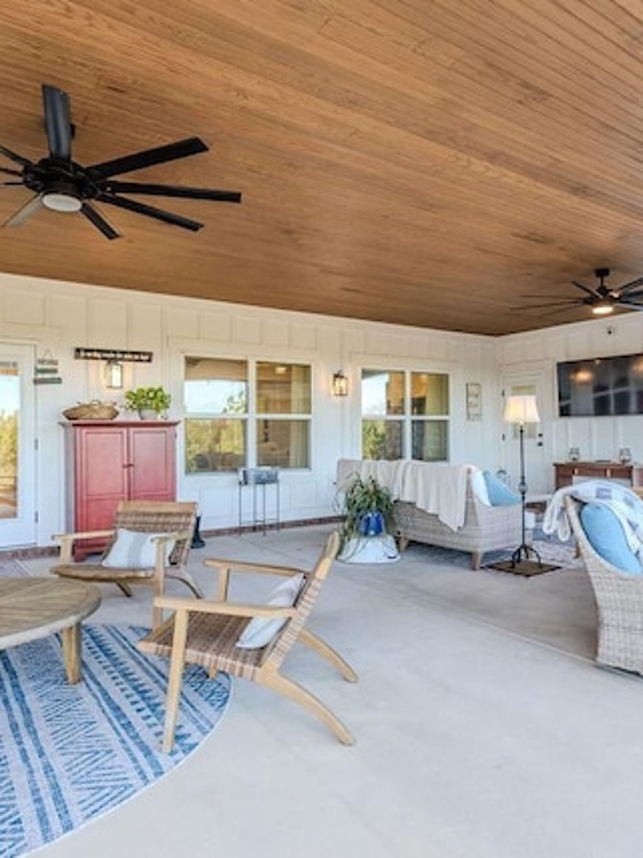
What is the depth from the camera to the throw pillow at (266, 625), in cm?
253.1
